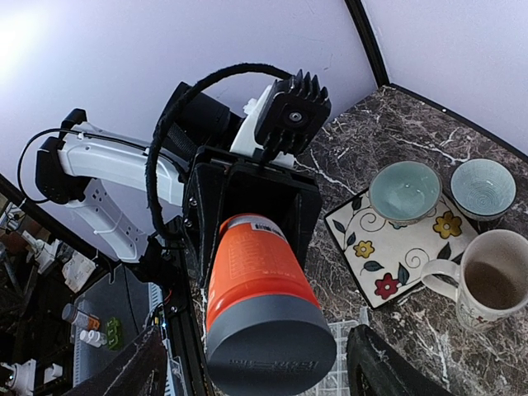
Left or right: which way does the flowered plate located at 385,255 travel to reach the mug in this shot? Right.
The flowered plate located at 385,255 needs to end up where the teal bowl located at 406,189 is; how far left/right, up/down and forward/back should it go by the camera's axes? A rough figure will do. Right 0.04 meters, up 0.11 meters, forward 0.01 meters.
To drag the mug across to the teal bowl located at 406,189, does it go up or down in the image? Up.
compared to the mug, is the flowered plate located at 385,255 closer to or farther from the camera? Farther.
